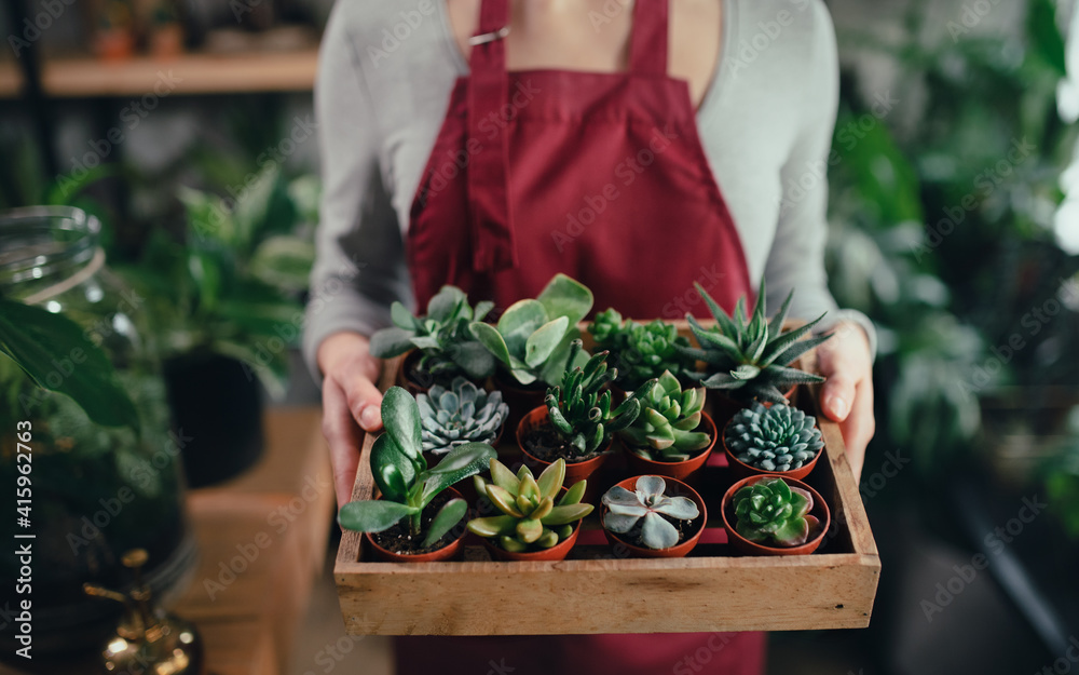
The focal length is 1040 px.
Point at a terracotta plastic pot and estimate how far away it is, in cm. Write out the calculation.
Pixel: (765, 550)
Endpoints: (723, 517), (830, 523)
Size in pixels = √((830 - 723)² + (523 - 517)²) = 107 px
Physical size ≈ 6.0 cm
Distance = focal length × physical size / size in pixels = 1040 × 6.0 / 107 = 58.3 cm
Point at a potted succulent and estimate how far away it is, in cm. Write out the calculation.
Pixel: (413, 490)
Endpoints: (409, 559), (415, 402)
Size in pixels = √((415 - 409)² + (559 - 402)²) = 157 px
Physical size ≈ 8.8 cm
Distance = focal length × physical size / size in pixels = 1040 × 8.8 / 157 = 58.3 cm
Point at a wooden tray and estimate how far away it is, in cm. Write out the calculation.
Pixel: (623, 581)
Endpoints: (338, 590), (877, 555)
Size in pixels = √((877 - 338)² + (590 - 555)²) = 540 px
Physical size ≈ 29.1 cm
Distance = focal length × physical size / size in pixels = 1040 × 29.1 / 540 = 56.0 cm
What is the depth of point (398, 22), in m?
0.803
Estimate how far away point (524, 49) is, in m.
0.797
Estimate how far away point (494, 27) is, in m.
0.772
